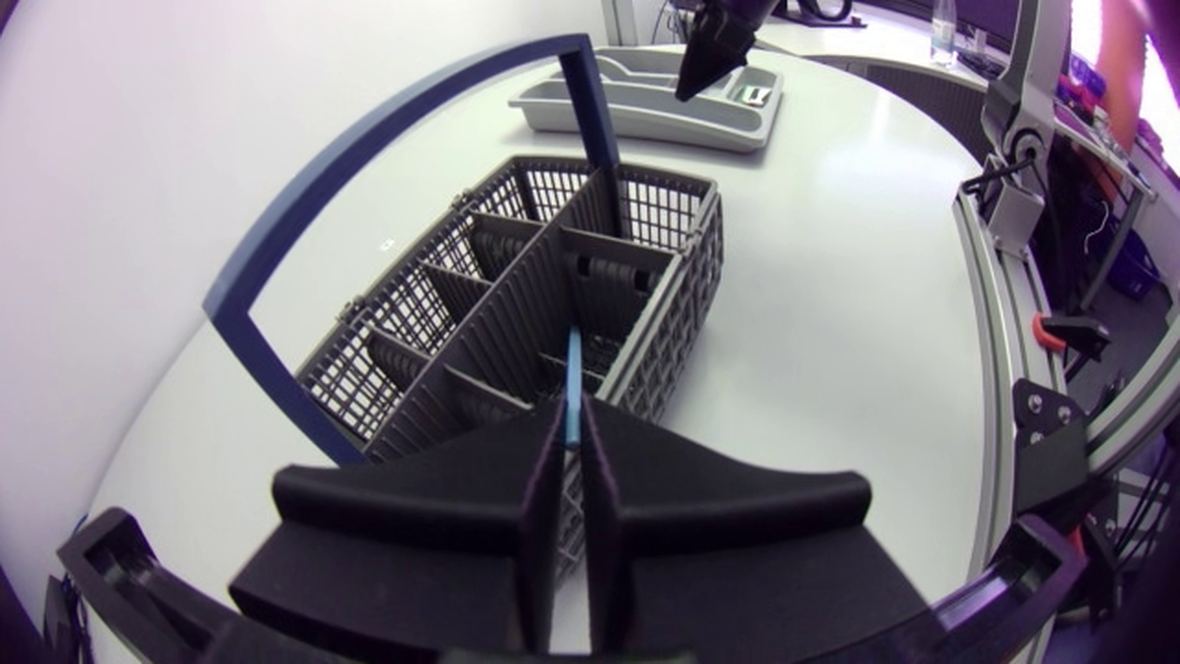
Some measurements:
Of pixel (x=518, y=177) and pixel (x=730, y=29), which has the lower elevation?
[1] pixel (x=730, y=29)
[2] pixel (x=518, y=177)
[2]
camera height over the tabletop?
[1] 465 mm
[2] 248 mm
[2]
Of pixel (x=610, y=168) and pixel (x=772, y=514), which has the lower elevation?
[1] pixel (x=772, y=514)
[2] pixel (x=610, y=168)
[2]
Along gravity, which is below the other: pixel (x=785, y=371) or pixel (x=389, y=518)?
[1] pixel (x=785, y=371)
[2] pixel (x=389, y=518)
[1]
